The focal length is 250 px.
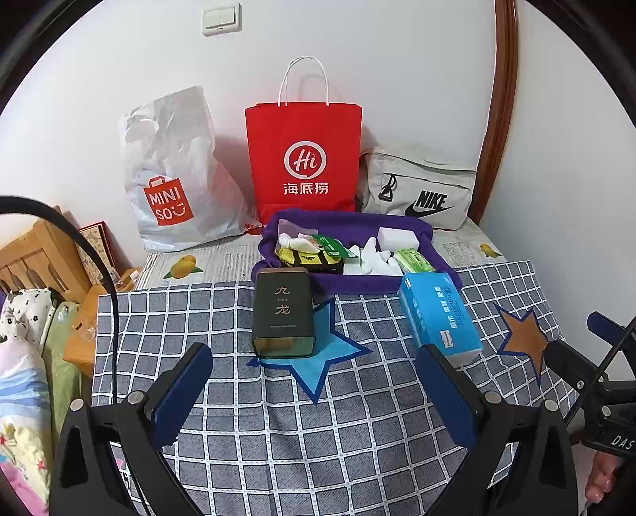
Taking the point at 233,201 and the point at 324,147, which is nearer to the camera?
the point at 324,147

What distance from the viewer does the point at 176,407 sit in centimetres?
7.0

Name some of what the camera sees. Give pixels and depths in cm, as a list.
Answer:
- white sponge (397, 237): 48.1 cm
- green tissue packet (413, 260): 42.8 cm
- purple cloth (350, 226): 54.1 cm
- dark green tin (283, 313): 30.8 cm
- blue tissue pack (437, 317): 31.1 cm
- red paper bag (303, 158): 45.2 cm

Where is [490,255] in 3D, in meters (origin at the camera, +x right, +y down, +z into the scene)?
(0.459, -0.053, 0.514)

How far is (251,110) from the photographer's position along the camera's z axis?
37.5 centimetres

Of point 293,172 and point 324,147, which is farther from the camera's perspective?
point 293,172

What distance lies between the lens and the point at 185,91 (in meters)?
0.266

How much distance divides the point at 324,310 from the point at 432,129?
0.605 meters

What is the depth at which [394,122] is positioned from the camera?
537 mm

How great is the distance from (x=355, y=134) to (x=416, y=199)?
209 mm

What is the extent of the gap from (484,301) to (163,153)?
0.656 metres

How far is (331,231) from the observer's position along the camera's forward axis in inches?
20.93

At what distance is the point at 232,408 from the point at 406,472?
0.235m

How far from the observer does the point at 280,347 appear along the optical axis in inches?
12.04

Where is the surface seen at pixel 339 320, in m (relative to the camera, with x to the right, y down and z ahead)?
(0.039, 0.069, 0.374)

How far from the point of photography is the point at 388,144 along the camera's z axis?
0.497 meters

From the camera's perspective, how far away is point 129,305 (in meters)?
0.353

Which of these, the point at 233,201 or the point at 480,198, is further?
the point at 480,198
